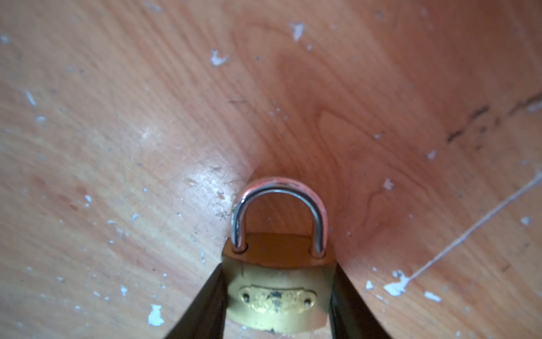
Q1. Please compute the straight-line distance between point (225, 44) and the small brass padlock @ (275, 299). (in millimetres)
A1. 91 millimetres.

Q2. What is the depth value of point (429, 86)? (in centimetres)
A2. 6.5 centimetres.

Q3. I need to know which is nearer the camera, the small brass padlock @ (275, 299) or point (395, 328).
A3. The small brass padlock @ (275, 299).

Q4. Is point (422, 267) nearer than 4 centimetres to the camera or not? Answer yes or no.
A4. No.

